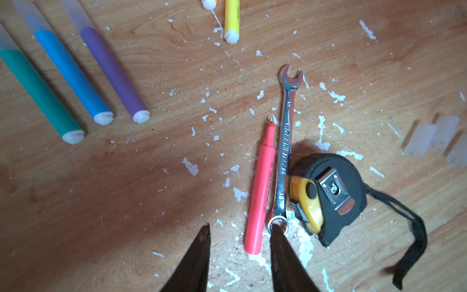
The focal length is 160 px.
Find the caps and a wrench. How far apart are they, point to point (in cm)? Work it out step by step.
Caps: pixel (421, 143), depth ≈ 17.9 cm
Wrench: pixel (285, 151), depth ≈ 16.7 cm
Difference across the image ≈ 15.2 cm
Depth difference = 17.9 - 16.7 = 1.2 cm
Total distance = √(difference across the image² + depth difference²) = √(15.2² + 1.2²) = 15.2 cm
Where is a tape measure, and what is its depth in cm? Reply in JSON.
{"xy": [328, 197], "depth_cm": 13.9}
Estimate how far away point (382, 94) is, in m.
0.19
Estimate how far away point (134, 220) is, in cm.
15.4
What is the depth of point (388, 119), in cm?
18.9
